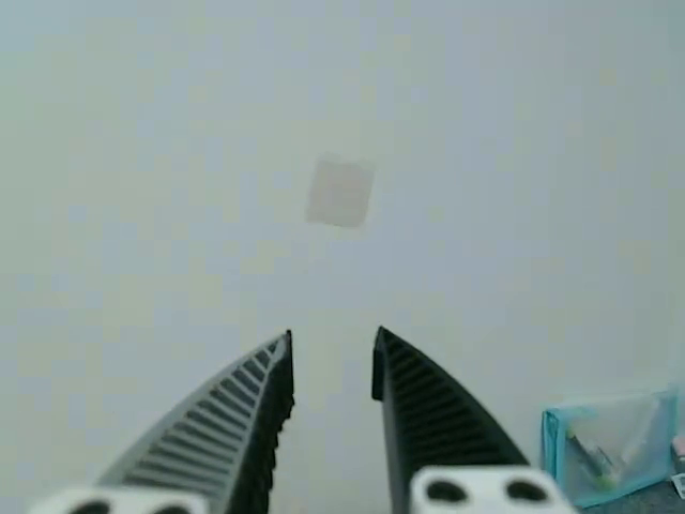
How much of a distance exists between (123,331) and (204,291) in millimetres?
64

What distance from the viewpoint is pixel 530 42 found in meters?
0.378

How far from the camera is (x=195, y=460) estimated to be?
0.082m

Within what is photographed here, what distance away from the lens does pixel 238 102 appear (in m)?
0.328

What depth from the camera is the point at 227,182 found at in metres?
0.347

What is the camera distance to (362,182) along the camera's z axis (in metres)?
0.382

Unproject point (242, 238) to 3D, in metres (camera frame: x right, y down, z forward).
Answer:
(-0.069, -0.012, 0.365)

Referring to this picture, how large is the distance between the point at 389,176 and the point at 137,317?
218 mm

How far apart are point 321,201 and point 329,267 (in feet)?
0.178

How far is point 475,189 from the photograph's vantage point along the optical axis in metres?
0.409

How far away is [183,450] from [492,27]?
1.247 ft

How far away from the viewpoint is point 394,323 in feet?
1.399

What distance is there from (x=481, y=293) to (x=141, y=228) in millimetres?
291

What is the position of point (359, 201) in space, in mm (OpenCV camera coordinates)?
(19, -41, 386)

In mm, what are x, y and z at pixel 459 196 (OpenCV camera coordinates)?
(104, -48, 407)

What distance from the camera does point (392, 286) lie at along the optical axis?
16.35 inches

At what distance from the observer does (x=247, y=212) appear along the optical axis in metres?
0.360

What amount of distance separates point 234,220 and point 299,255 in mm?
58
